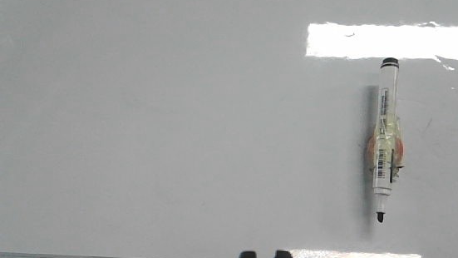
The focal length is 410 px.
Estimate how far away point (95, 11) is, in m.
0.375
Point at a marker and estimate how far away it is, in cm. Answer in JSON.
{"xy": [386, 149], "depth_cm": 32.4}
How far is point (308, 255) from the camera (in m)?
0.324
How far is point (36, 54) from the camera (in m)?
0.361
